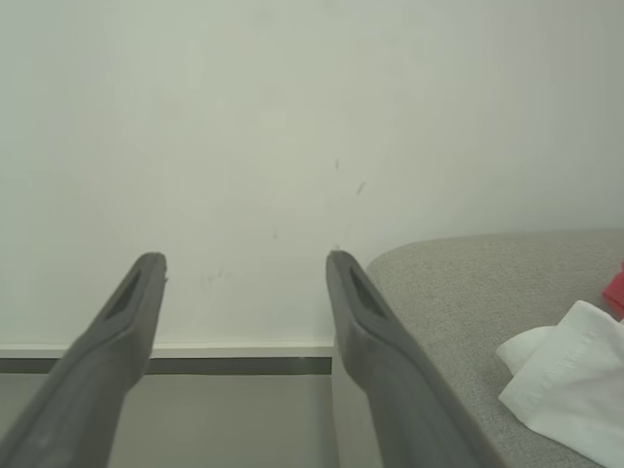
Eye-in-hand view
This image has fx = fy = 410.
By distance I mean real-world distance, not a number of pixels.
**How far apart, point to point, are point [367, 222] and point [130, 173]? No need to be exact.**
338 mm

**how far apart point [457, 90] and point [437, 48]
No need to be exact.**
55 mm

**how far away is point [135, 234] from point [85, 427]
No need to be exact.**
570 mm

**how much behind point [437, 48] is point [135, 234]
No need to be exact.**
87 mm

